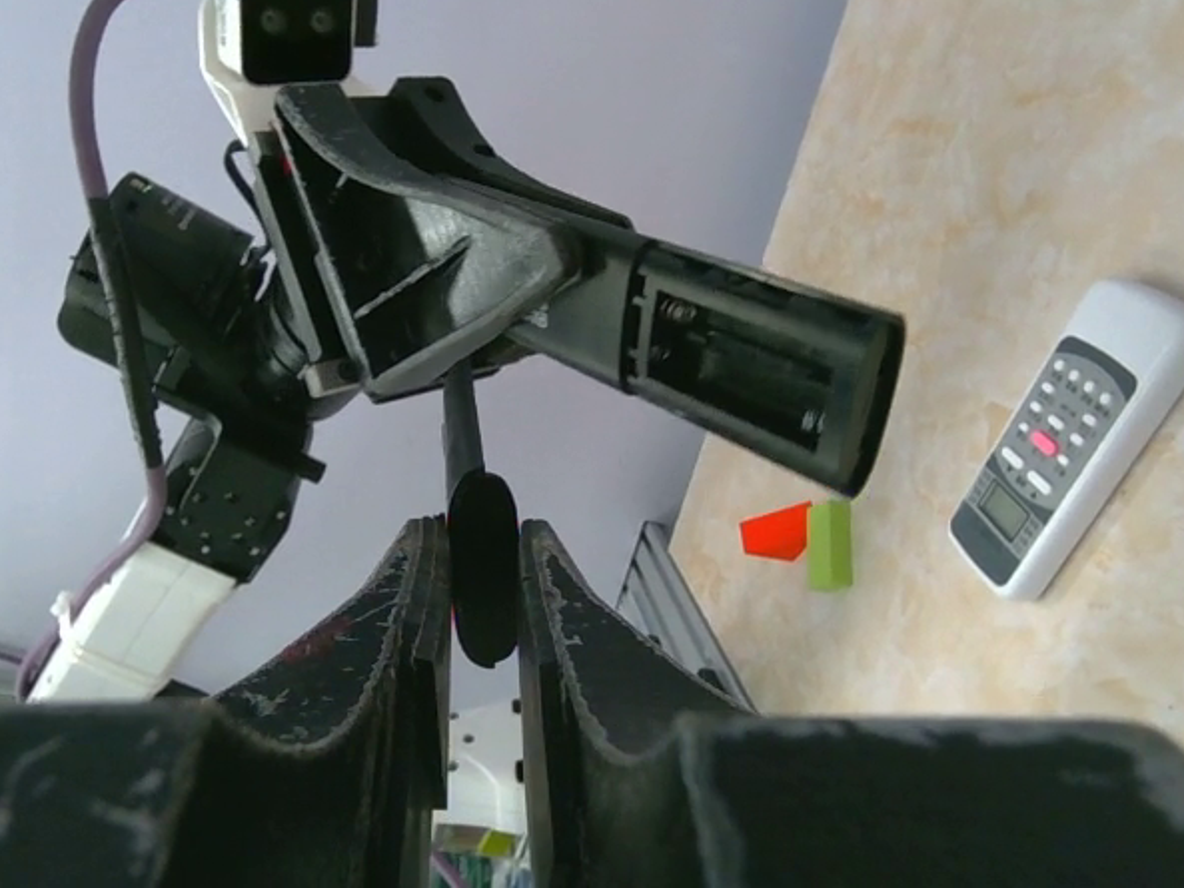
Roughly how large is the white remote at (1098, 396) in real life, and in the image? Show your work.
Real span ≈ 13.2 cm
Opposite edges: (980, 574), (1166, 295)
Span in pixels = √((1166 − 980)² + (574 − 295)²) = 335 px
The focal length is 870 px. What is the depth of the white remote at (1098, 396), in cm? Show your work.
Depth = focal length × real span / span in pixels = 870 × 13.2 / 335 = 34.3 cm
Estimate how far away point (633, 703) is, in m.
0.073
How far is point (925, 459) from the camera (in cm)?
44.9
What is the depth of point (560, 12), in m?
0.671
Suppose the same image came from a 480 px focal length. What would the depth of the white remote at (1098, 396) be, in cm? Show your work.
Depth = focal length × real span / span in pixels = 480 × 13.2 / 335 = 18.9 cm
